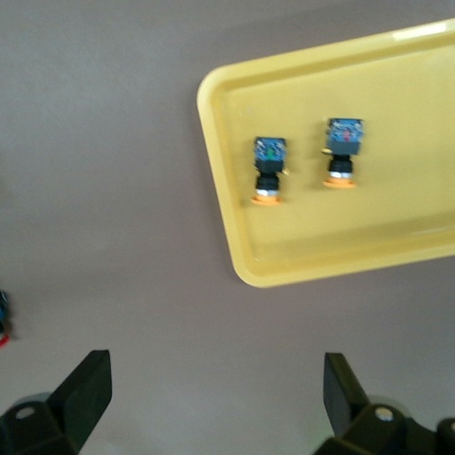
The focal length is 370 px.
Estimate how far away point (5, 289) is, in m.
0.51
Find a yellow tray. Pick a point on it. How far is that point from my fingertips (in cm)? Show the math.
Where the fingertips would meet: at (221, 362), depth ≈ 16.4 cm
Yellow tray: at (426, 85), depth ≈ 41.6 cm
Forward = object depth − fingertip depth = 41.6 − 16.4 = 25.2 cm
Right of the fingertips ≈ 21.7 cm
Down from the fingertips ≈ -22.4 cm
Total distance = √(forward² + right² + down²) = √(25.2² + 21.7² + (-22.4)²) = 40.1 cm
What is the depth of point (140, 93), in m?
0.42
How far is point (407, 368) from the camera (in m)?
0.54
